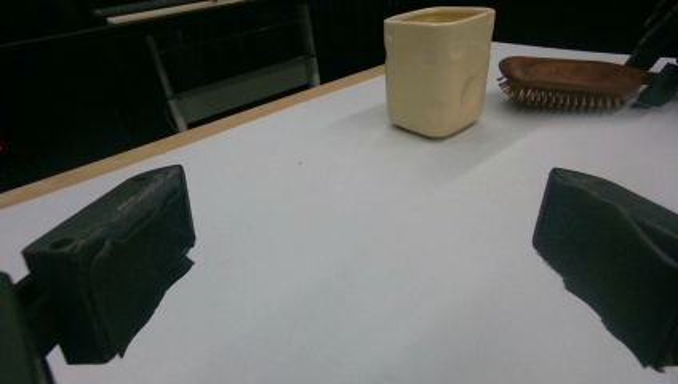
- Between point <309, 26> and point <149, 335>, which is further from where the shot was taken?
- point <309, 26>
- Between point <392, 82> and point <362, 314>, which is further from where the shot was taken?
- point <392, 82>
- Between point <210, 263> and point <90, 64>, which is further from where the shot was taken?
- point <90, 64>
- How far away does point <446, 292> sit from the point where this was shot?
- ~20.1 cm
